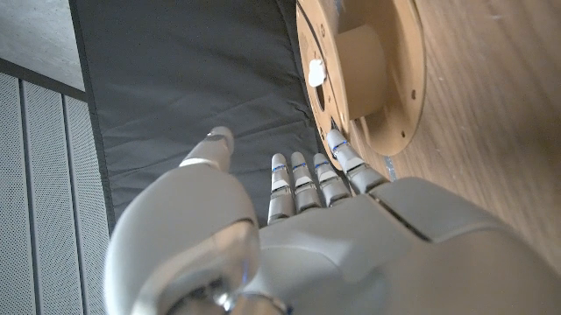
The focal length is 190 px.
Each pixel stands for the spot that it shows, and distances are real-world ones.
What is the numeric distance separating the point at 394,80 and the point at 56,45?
61.43 inches

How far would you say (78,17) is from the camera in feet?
2.52

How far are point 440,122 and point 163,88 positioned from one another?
29.84 inches

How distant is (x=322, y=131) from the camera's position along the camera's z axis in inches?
11.87

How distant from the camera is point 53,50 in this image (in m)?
1.02

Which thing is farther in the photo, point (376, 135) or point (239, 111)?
point (239, 111)

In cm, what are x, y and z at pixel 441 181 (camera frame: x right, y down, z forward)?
(14.1, 1.5, 16.6)

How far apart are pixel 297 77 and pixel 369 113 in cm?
38.0

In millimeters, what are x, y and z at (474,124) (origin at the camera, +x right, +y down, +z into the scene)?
(125, -22, 123)

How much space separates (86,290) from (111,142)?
98.7cm

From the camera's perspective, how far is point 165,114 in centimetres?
66.2

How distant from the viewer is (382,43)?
0.19 meters

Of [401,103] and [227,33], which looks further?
[227,33]

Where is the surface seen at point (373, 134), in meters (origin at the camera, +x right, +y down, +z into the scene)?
(0.131, -0.035, 0.262)

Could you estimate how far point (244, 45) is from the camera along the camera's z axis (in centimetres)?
61.2

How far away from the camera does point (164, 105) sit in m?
0.66

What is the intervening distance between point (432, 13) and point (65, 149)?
1.66 meters

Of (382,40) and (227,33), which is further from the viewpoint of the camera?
(227,33)

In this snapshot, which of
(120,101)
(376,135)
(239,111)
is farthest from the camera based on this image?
(120,101)

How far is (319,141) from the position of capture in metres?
0.55

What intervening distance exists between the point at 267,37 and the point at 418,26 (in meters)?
0.54

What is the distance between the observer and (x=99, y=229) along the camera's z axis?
1.18m

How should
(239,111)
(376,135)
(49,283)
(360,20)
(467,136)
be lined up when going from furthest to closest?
1. (49,283)
2. (239,111)
3. (376,135)
4. (360,20)
5. (467,136)
